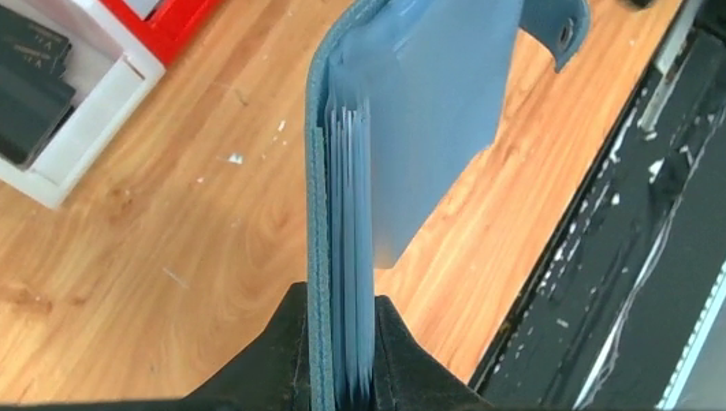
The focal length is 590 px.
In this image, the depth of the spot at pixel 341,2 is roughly 0.457 m.
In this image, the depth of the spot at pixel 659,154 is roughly 0.464 m.
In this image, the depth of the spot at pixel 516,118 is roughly 0.455 m.
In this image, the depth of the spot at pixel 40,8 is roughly 0.409 m.
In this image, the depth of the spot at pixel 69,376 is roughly 0.380 m.
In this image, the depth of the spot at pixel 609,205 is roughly 0.451 m.
